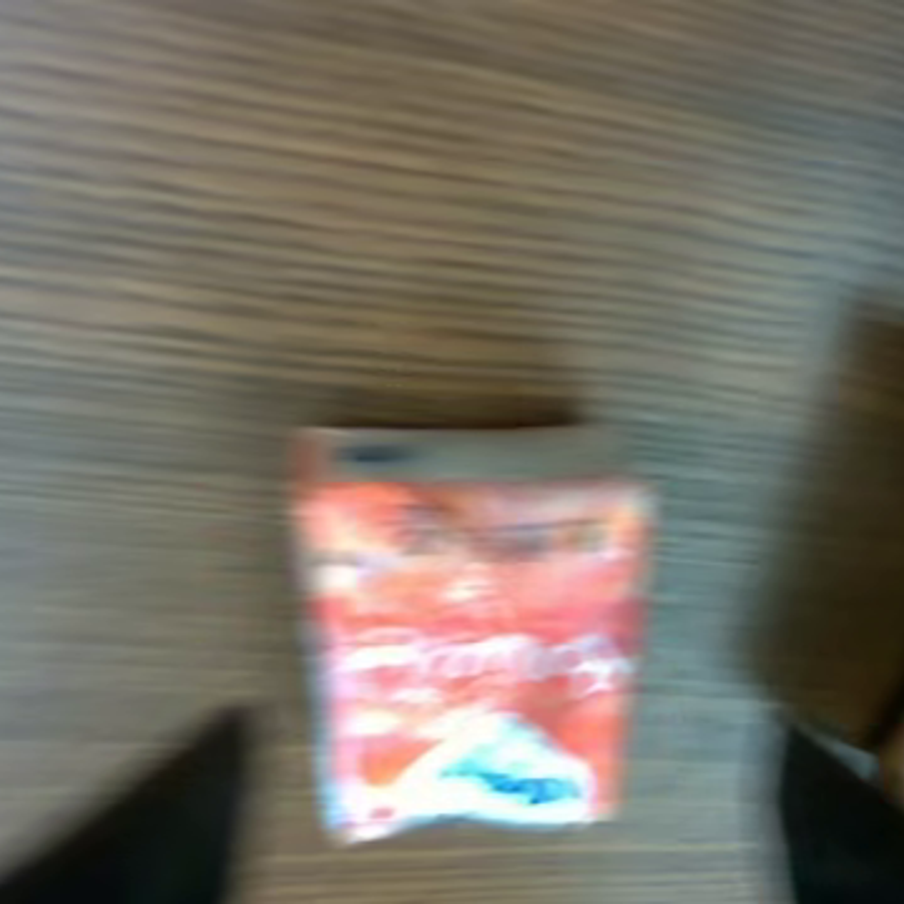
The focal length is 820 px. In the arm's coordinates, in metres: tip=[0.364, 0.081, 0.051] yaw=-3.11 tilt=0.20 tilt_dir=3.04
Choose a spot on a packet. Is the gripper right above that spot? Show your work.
Packet: pixel (475, 528)
Spot straight below the gripper: (459, 558)
Offset right in the picture ≈ 0.002 m
Offset up in the picture ≈ 0.005 m
Picture right, in the arm's axes = (cos(yaw), sin(yaw)) = (cos(-3.11), sin(-3.11)) = (-1.000, -0.032)
Picture up, in the arm's axes = (-sin(yaw), cos(yaw)) = (0.032, -1.000)
Move = offset right · picture right + offset up · picture up = 0.002 · (-1.000, -0.032) + 0.005 · (0.032, -1.000) = (-0.002, -0.005) m
New position = tip + move = (0.364, 0.081) + (-0.002, -0.005) = (0.362, 0.076) m
Length of the move = √((-0.002)² + (-0.005)²) = 0.005 m
Lined up (within 0.02 m)? 0.005 < 0.02, so yes
